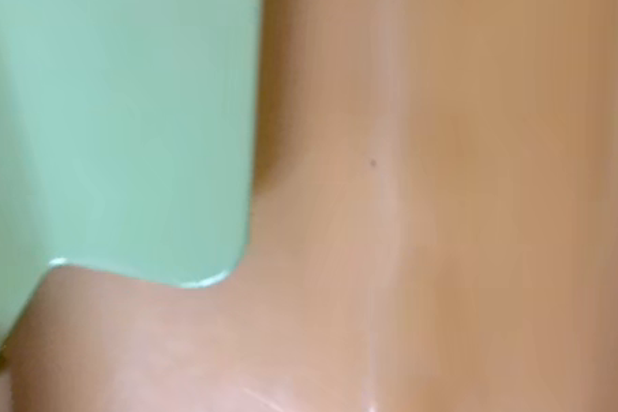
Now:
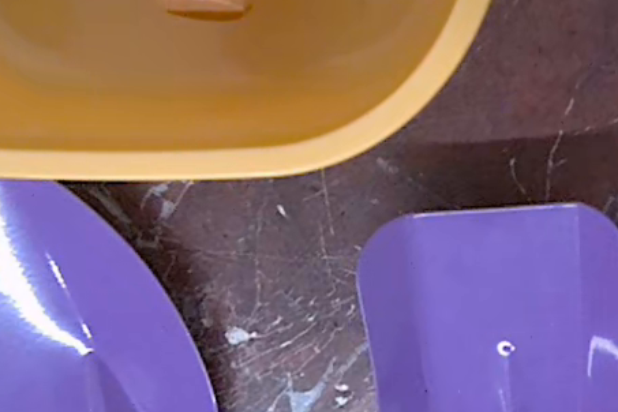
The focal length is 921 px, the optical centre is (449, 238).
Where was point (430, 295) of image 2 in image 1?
out of view
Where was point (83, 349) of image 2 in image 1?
out of view
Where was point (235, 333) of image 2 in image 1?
out of view
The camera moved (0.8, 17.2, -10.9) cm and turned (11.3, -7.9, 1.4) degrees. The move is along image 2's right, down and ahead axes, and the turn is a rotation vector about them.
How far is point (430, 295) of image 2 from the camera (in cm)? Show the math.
Match in image 1: out of view, so can't triangulate
Depth by eye ≈ 23.5 cm
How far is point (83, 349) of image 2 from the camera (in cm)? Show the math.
Match in image 1: out of view, so can't triangulate
Depth by eye ≈ 25.9 cm
